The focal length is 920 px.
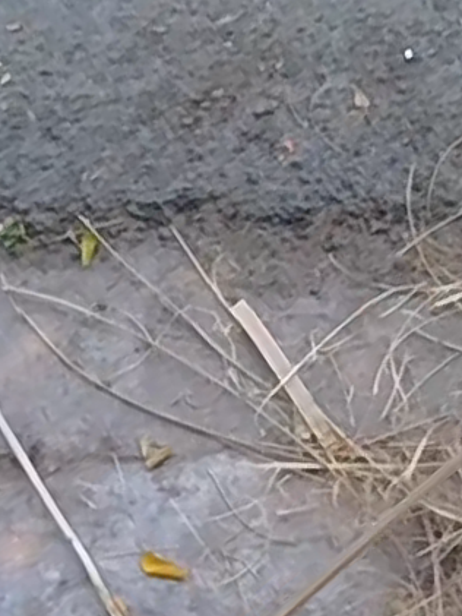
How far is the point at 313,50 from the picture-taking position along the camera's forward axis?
60.15 inches

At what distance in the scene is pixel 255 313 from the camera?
4.185ft

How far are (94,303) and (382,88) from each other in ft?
1.840

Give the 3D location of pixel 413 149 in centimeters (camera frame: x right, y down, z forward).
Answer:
(27.1, -23.3, 136.9)

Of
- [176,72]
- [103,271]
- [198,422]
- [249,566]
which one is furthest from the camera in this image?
[176,72]

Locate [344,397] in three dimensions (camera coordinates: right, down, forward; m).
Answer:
(0.148, 0.116, 1.181)

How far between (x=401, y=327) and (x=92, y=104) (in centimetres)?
63.4

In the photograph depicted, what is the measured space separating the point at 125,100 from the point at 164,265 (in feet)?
1.034

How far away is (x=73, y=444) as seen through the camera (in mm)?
1215

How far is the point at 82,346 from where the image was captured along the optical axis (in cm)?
130.1

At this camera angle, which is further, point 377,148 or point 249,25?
point 249,25

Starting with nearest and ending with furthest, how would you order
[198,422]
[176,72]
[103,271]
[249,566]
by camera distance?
[249,566], [198,422], [103,271], [176,72]

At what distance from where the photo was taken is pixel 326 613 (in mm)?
1006

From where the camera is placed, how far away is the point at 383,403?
116.6cm

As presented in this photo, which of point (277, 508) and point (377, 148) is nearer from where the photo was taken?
point (277, 508)

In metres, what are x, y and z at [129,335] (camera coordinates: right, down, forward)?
(-0.141, 0.040, 1.292)

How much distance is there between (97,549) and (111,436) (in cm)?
16.6

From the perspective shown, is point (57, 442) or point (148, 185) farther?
point (148, 185)

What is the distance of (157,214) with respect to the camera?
54.93 inches

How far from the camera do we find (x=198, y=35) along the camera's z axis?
62.73 inches

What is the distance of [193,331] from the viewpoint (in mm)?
1283

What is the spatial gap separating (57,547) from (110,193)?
1.810ft

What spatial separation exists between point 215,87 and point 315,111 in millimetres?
172
